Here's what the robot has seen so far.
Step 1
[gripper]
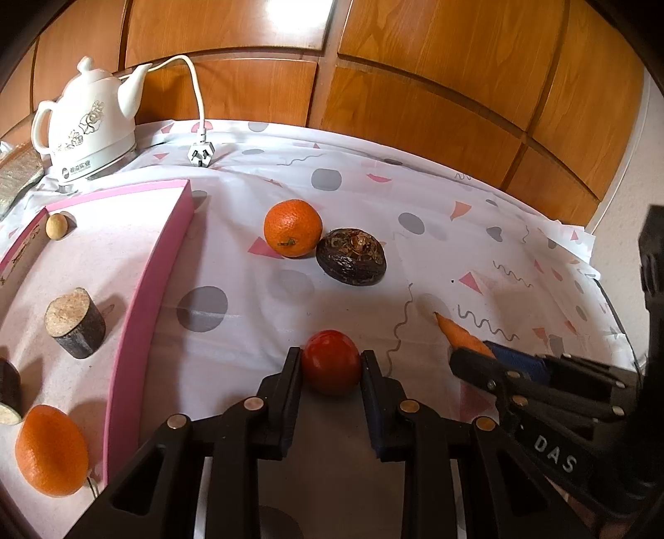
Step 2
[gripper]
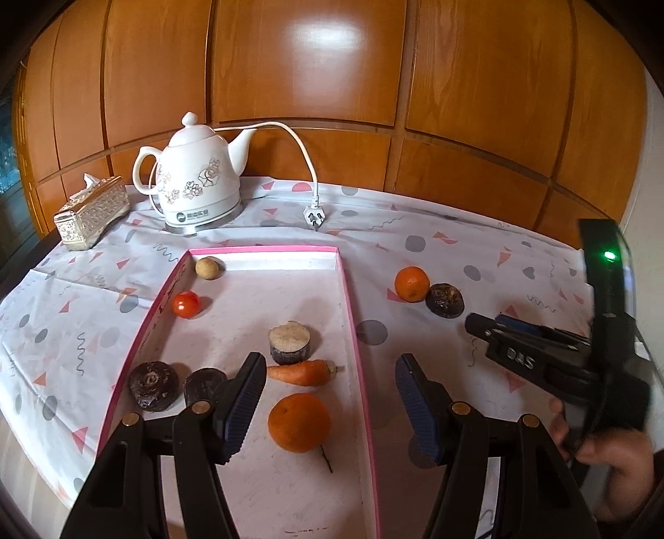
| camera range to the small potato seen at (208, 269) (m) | 0.26 |
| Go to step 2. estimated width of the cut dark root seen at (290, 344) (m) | 0.03 |
